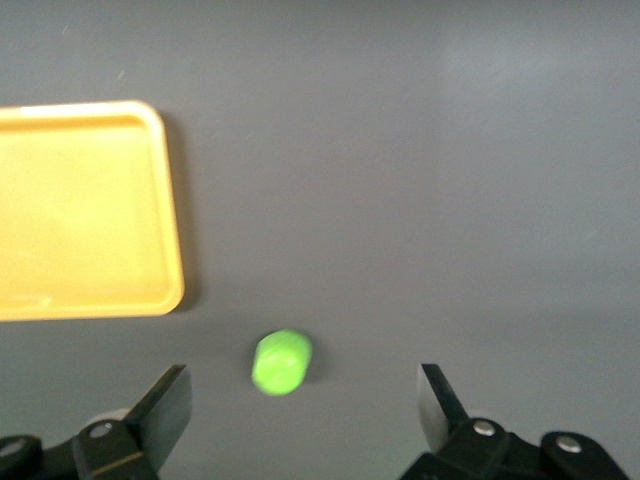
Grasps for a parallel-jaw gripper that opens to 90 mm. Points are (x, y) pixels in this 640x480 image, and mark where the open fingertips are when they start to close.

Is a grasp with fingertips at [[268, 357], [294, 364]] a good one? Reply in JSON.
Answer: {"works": false, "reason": "too_narrow"}

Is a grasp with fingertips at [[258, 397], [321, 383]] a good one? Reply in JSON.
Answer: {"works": false, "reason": "slips"}

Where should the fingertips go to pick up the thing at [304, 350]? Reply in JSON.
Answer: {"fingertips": [[249, 353], [313, 368]]}

